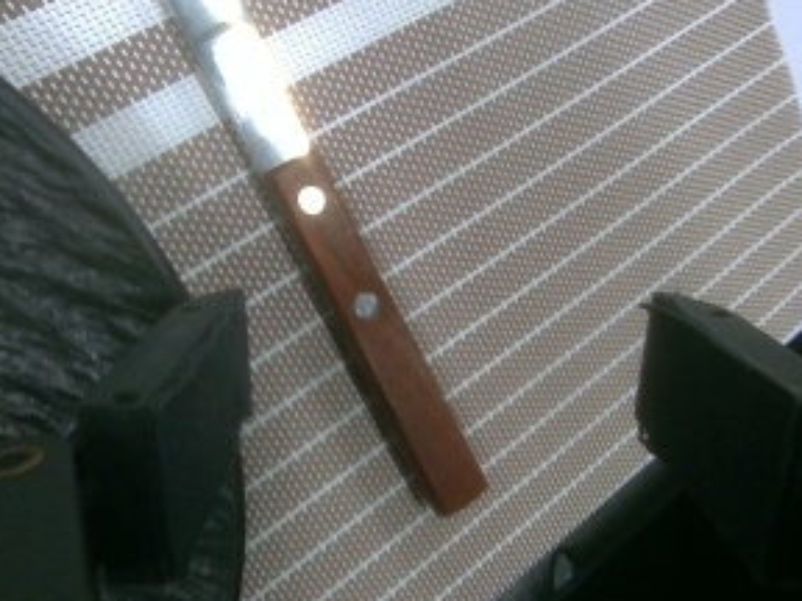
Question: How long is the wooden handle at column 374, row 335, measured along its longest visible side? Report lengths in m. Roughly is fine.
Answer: Approximately 0.10 m.

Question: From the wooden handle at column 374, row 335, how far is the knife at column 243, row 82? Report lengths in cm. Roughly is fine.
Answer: Looks like 6 cm.

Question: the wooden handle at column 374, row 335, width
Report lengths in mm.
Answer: Something like 14 mm.

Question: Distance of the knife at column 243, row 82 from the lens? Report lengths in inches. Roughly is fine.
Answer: Depth: 5 in.

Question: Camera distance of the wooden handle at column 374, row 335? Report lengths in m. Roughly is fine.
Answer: It's roughly 0.14 m from the lens.

